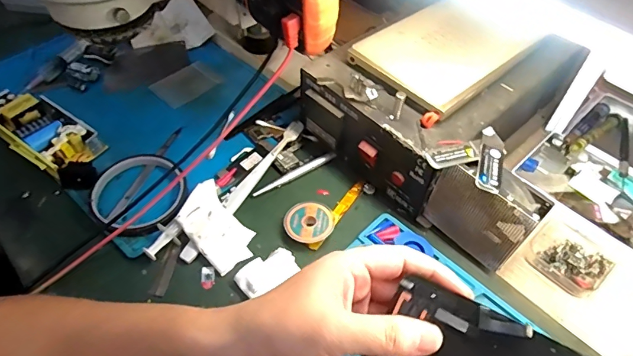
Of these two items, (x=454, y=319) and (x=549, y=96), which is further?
(x=549, y=96)

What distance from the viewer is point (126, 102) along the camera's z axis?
49.3 cm

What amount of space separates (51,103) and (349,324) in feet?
1.338

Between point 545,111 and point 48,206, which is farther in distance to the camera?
point 545,111

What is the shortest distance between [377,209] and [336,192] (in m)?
0.044

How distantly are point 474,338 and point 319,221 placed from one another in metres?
0.179

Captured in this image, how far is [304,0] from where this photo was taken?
0.296m

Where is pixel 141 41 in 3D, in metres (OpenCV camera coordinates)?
(-0.224, -0.174, 0.548)

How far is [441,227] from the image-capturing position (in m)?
0.392

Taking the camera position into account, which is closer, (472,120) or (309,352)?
(309,352)

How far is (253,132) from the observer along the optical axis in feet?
1.517

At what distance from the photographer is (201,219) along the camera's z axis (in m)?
0.386

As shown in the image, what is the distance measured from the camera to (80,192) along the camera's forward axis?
1.345ft

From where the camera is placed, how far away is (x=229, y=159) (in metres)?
0.441

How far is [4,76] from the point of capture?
541 mm

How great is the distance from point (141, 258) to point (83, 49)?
0.297m

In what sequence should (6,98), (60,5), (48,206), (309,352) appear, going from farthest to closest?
(6,98) > (48,206) > (60,5) > (309,352)

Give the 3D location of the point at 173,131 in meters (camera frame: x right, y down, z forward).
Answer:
(-0.156, -0.051, 0.468)

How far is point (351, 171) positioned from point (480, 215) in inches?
5.47

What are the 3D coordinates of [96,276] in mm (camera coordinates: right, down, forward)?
(-184, 82, 359)

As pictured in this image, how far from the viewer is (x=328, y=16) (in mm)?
320

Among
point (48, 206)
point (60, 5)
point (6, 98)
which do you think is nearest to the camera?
point (60, 5)

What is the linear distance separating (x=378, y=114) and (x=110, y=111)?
0.309 m
